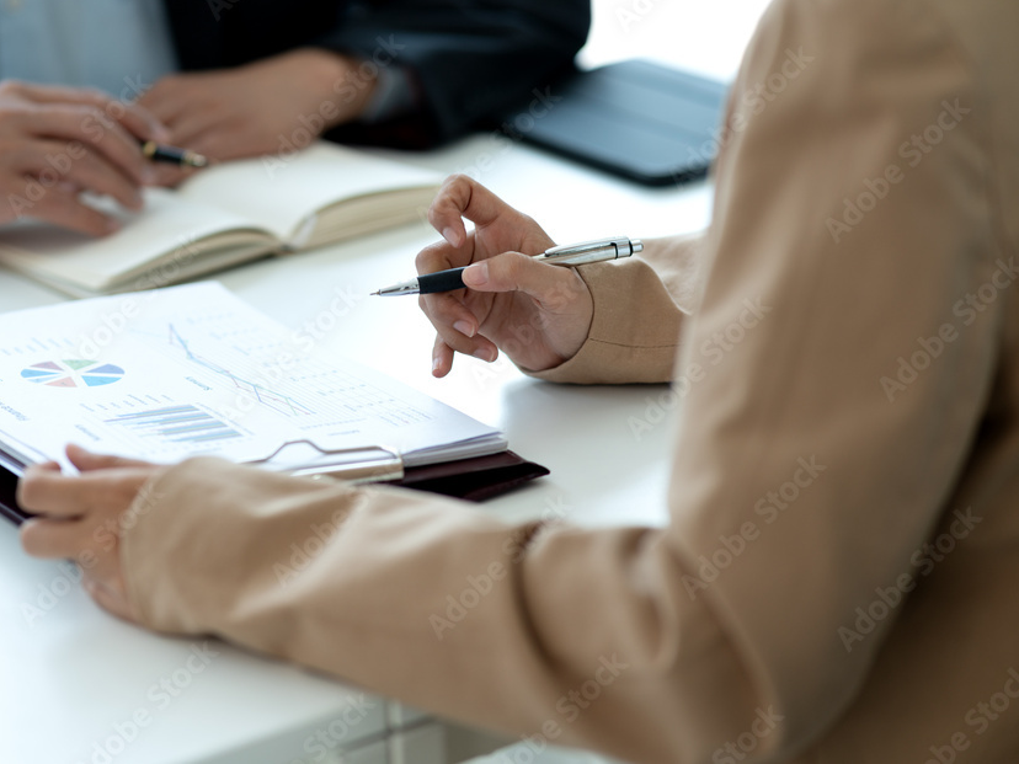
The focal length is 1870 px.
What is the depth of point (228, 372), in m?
0.926
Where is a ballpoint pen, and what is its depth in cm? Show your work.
Pixel: (548, 257)
Endpoints: (371, 294), (639, 242)
Size in pixels = sqrt((639 - 371)^2 + (294 - 242)^2) = 273 px
Real size ≈ 13.9 cm
Distance from the camera = focal length * real size / size in pixels = 1870 * 13.9 / 273 = 95.2 cm
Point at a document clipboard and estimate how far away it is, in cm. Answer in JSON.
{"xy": [6, 480], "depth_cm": 86.4}
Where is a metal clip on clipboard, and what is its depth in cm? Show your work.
Pixel: (341, 466)
Endpoints: (245, 463), (403, 466)
Size in pixels = sqrt((403 - 245)^2 + (466 - 463)^2) = 158 px
Real size ≈ 7.1 cm
Distance from the camera = focal length * real size / size in pixels = 1870 * 7.1 / 158 = 84.0 cm
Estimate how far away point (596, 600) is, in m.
0.715
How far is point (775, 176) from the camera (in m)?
0.699
